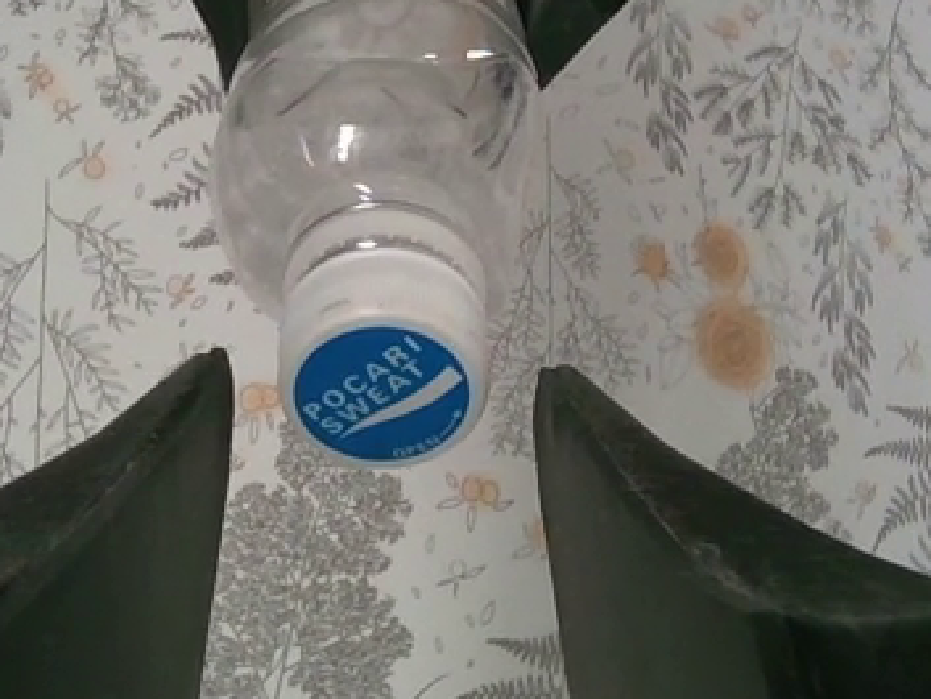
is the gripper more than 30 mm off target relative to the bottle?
nope
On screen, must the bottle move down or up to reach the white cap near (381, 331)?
down
